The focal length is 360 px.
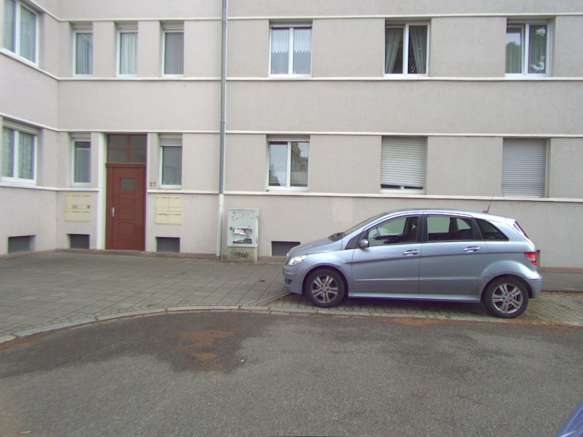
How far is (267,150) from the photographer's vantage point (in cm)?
1010

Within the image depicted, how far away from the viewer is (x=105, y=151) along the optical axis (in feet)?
34.9

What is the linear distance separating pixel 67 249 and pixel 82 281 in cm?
439

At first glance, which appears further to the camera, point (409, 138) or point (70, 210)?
point (70, 210)

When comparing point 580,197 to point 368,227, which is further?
point 580,197

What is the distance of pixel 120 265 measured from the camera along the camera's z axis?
343 inches

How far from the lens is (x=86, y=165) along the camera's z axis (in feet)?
35.6

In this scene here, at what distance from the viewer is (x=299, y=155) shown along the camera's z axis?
10.2 meters

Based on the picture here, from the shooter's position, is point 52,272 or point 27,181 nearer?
point 52,272

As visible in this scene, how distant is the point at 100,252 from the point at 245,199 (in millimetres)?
4384

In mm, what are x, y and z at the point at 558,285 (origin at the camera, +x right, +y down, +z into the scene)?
(5552, 1337, 7262)

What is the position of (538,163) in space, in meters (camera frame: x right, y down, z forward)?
(6.42, -1.38, 9.06)

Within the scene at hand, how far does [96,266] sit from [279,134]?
5454mm

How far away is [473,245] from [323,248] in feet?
7.59

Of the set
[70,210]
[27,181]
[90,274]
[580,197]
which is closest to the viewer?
[90,274]

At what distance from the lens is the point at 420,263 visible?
5506 mm

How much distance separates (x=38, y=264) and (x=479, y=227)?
9.26 meters

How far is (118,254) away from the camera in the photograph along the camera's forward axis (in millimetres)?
10388

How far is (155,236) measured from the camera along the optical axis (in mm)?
10306

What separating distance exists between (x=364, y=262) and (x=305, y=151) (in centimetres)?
523

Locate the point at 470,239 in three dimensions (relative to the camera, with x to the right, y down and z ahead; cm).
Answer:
(276, 32, 544)

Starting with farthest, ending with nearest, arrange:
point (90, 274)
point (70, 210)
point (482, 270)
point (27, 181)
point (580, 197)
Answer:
1. point (70, 210)
2. point (27, 181)
3. point (580, 197)
4. point (90, 274)
5. point (482, 270)

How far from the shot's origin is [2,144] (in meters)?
8.99
